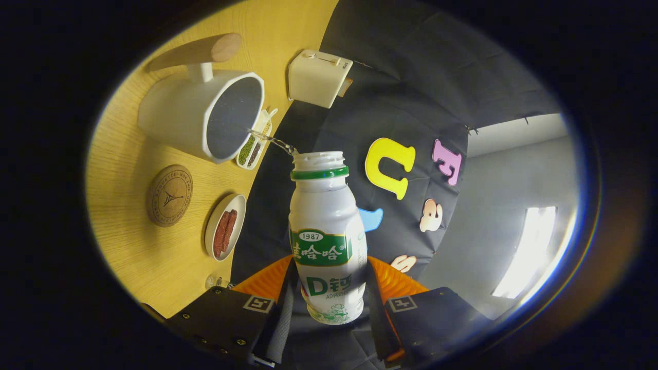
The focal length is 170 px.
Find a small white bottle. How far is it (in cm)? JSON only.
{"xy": [325, 226], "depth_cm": 9.8}
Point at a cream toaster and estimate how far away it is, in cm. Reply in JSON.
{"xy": [316, 76], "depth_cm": 36.7}
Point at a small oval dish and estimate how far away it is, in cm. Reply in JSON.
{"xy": [225, 226], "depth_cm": 34.8}
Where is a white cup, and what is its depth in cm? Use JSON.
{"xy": [205, 115], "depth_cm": 5.3}
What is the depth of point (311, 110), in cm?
77.3
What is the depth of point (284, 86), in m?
0.44
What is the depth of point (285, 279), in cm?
9.9
